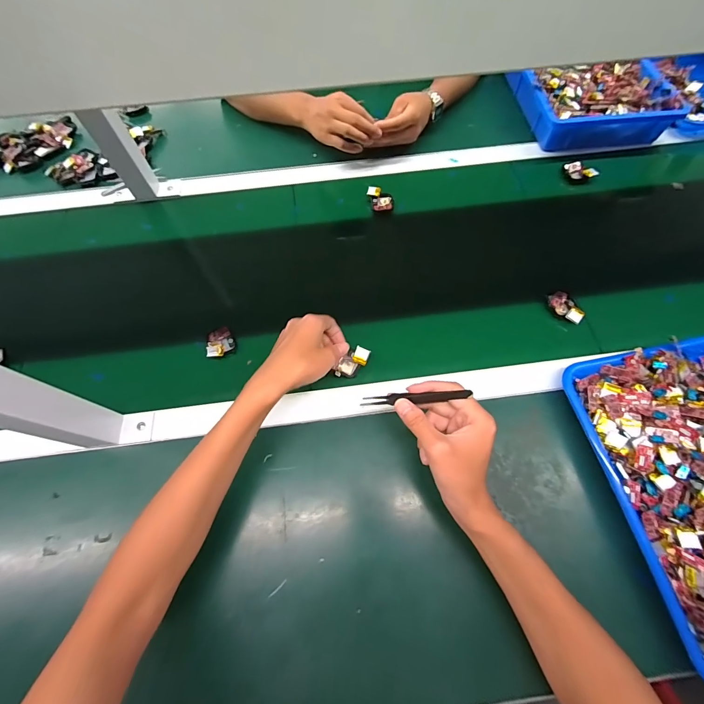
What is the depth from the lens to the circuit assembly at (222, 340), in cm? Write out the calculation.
Edge pixels: (221, 327), (221, 357)
Real size parallel to the image plane ≈ 4.3 cm
Size in pixels = 357 − 327 = 30 px
Focal length ≈ 340 px
Distance = focal length × real size / size in pixels = 340 × 4.3 / 30 = 48.7 cm
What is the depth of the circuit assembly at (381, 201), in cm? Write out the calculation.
Edge pixels: (367, 196), (392, 196)
Real size parallel to the image plane ≈ 4.3 cm
Size in pixels = 392 − 367 = 25 px
Distance = focal length × real size / size in pixels = 340 × 4.3 / 25 = 58.5 cm
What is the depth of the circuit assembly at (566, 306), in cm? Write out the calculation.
Edge pixels: (551, 294), (578, 324)
Real size parallel to the image plane ≈ 6.0 cm
Size in pixels = √((578 − 551)² + (324 − 294)²) = 40 px
Distance = focal length × real size / size in pixels = 340 × 6.0 / 40 = 51.0 cm
